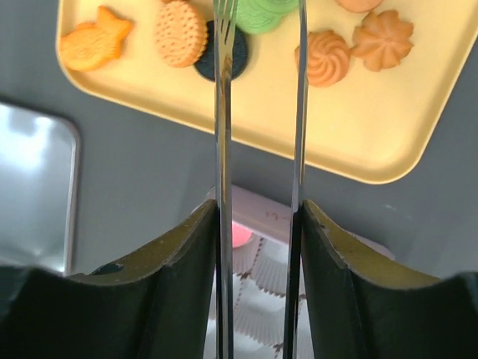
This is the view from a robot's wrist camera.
From the wrist camera's view, on which side of the gripper, left or right, could another object sit while sharing the fish-shaped cookie at pixel (92, 45)'s side? left
To crop the pink cookie at pixel (242, 237) out of the photo while keeping the black cookie at pixel (204, 66), which edge should you trim from: top or bottom? bottom
Wedging a spacer between the fish-shaped cookie at pixel (92, 45) and the pink cookie at pixel (242, 237), should it be placed just left or right of the pink cookie at pixel (242, 237) in the image? left
